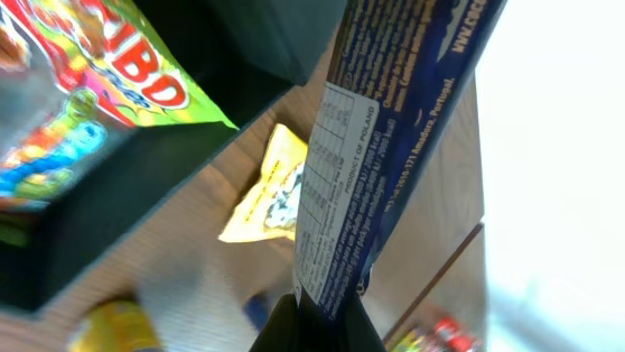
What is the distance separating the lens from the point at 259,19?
0.179 meters

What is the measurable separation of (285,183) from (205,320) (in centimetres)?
18.5

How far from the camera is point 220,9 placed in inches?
8.24

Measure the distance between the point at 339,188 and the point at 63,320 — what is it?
0.997 ft

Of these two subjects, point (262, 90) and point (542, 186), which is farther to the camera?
point (542, 186)

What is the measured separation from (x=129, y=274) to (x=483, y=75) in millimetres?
492

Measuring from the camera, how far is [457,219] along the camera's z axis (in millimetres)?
699

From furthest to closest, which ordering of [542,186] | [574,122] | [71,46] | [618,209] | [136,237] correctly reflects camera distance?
[542,186] → [618,209] → [574,122] → [136,237] → [71,46]

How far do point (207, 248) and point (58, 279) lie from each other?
0.534ft

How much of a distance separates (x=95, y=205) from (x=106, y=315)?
0.434 feet

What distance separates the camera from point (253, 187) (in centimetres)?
30.1

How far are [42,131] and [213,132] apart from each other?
7.9cm

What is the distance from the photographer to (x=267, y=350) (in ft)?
0.210

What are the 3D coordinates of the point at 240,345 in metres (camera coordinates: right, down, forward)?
(-0.090, 0.211, 0.446)

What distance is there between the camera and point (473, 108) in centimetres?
51.7

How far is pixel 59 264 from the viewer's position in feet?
0.582

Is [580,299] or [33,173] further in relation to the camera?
[580,299]

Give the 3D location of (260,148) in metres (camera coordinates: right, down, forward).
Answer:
(-0.045, -0.023, 0.314)

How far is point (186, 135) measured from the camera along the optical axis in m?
0.200

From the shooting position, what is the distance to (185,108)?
18.9 centimetres

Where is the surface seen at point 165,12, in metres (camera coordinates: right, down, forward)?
(-0.086, -0.095, 0.214)

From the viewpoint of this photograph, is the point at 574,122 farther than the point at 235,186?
Yes

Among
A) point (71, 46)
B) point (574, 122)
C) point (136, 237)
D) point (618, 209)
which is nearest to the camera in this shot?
point (71, 46)
